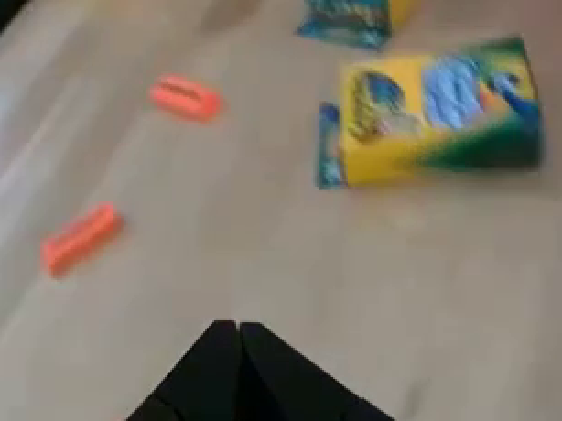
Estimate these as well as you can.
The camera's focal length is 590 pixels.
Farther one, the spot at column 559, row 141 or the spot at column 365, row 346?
the spot at column 559, row 141
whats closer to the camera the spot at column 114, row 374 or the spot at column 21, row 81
the spot at column 114, row 374
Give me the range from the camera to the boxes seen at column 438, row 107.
about 34.0 cm
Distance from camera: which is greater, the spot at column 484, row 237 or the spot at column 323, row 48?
the spot at column 323, row 48
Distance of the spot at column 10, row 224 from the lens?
about 39.9 cm
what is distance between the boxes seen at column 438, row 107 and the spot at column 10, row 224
about 28.9 cm
